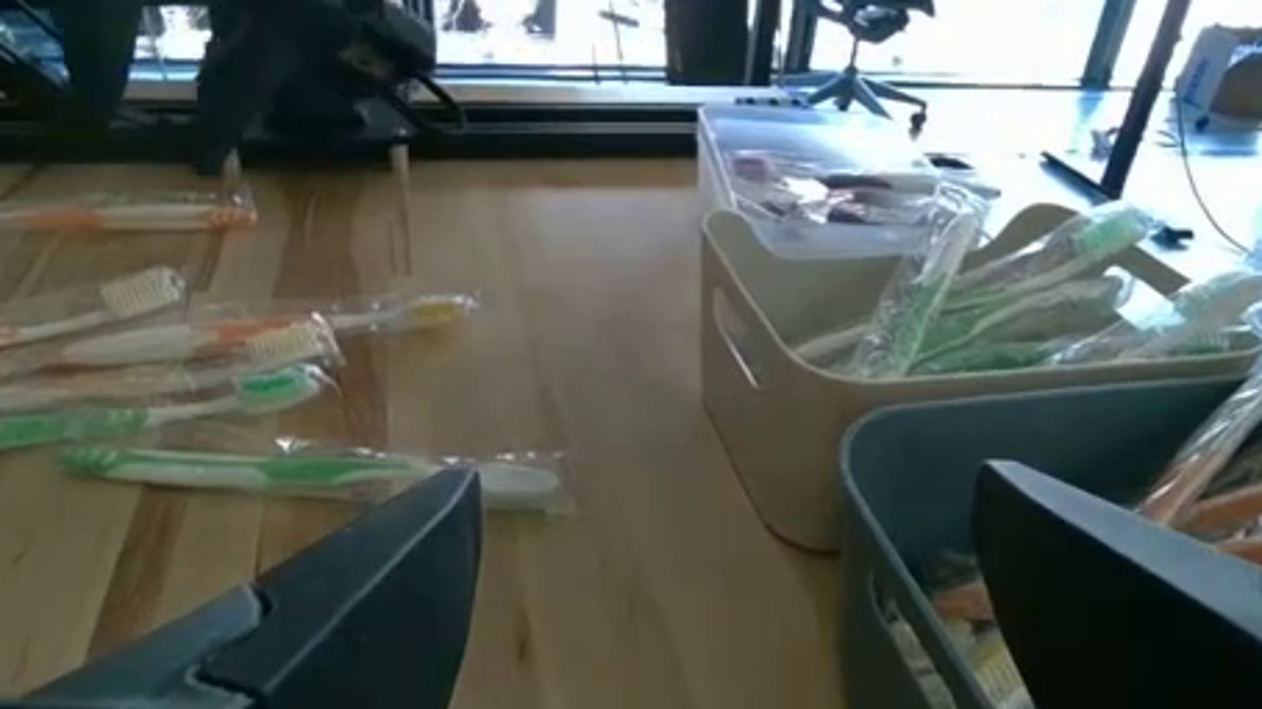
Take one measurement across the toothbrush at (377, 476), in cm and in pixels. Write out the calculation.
Physical size ≈ 18.4 cm
Endpoints: (62, 459), (559, 487)
Size in pixels = √((559 - 62)² + (487 - 459)²) = 498 px
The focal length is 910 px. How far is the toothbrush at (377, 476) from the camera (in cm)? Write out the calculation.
Depth = focal length · physical size / size in pixels = 910 · 18.4 / 498 = 33.6 cm
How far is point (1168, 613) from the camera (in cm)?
7.3
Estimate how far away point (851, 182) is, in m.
0.505
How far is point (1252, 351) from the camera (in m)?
0.316
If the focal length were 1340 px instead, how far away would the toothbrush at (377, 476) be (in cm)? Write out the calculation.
Depth = focal length · physical size / size in pixels = 1340 · 18.4 / 498 = 49.5 cm
